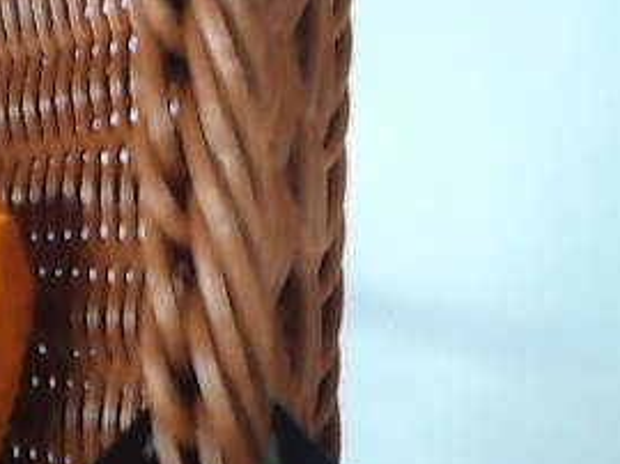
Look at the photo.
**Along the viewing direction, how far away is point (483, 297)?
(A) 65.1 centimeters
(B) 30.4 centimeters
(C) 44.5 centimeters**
B

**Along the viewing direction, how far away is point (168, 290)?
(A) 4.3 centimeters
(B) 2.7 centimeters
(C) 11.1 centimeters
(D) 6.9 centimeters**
C

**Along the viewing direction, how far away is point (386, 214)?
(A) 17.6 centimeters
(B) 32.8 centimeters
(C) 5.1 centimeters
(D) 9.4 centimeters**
B

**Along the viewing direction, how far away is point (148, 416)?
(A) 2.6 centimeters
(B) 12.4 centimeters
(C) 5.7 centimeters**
B

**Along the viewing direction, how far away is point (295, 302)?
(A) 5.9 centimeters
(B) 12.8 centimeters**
B

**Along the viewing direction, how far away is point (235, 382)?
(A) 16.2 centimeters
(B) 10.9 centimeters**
B

